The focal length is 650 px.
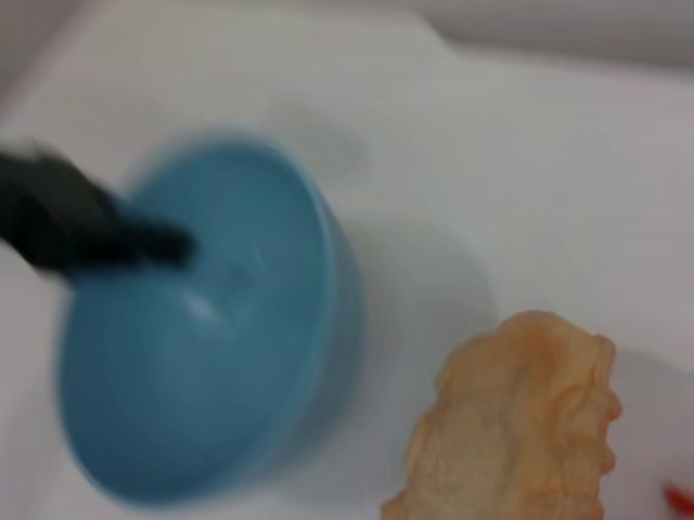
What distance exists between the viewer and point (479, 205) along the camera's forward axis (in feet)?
1.185

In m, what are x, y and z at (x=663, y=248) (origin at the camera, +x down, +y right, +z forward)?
(-0.006, 0.143, 0.307)

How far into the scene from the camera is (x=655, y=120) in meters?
0.345

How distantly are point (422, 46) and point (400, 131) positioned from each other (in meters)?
0.075

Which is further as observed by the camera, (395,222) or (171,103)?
(171,103)

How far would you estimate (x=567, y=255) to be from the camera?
0.325m

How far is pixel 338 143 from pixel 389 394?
7.18 inches

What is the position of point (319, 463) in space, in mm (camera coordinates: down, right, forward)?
(98, -17, 320)

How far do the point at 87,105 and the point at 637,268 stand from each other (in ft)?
1.587

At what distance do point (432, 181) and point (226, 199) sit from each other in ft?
0.401

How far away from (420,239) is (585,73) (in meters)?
0.137

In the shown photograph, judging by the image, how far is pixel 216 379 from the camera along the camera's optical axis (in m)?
0.328

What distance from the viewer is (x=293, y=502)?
31.6cm

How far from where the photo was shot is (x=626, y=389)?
11.06 inches

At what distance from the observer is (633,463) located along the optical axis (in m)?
0.266

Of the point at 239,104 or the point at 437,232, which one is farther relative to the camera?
the point at 239,104

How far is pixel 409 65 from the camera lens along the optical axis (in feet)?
1.459

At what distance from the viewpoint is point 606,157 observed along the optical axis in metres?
0.345

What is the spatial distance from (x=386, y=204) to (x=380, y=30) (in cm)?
15.9

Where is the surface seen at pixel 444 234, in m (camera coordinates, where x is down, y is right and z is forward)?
(-0.015, 0.049, 0.360)
